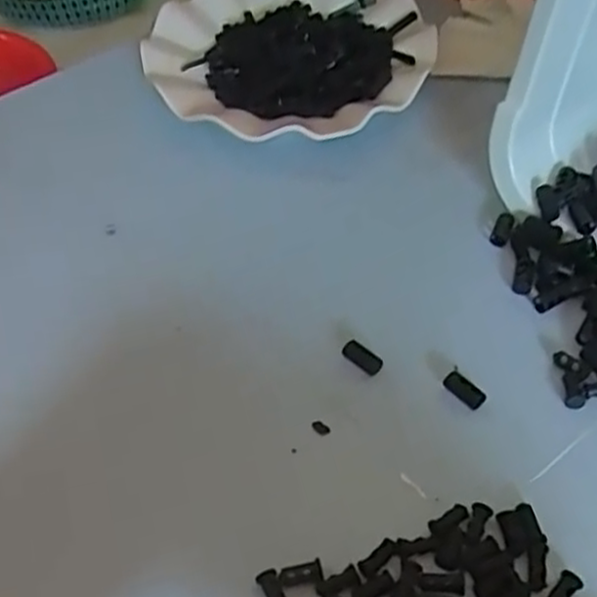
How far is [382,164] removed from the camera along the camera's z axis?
42.1 centimetres

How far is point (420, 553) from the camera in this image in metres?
0.285

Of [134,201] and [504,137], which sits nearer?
[504,137]

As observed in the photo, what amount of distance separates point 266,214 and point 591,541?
0.818ft

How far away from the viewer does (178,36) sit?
501 millimetres

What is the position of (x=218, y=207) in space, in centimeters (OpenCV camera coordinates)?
(-4.8, -5.5, 45.0)

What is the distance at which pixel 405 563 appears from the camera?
281 millimetres

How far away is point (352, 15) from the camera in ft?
1.644

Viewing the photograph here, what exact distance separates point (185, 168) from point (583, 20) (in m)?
0.229

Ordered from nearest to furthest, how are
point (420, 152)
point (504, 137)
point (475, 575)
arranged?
point (475, 575)
point (504, 137)
point (420, 152)

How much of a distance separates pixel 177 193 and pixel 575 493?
277 millimetres

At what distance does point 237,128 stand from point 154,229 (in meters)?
0.082

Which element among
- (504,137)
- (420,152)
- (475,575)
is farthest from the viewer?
(420,152)

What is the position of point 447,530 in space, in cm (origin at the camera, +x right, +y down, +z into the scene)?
(5.8, 8.9, 28.9)

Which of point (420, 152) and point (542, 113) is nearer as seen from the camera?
point (542, 113)

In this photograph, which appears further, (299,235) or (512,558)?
(299,235)

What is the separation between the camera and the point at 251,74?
45.6 centimetres

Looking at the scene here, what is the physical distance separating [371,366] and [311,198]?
0.125m

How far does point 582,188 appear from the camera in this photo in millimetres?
382

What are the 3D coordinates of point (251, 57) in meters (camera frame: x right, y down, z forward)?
(-0.029, -0.151, 0.469)

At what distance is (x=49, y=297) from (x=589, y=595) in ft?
1.238

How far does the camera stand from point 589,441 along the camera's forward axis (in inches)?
12.35

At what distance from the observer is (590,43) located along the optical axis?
0.369 m
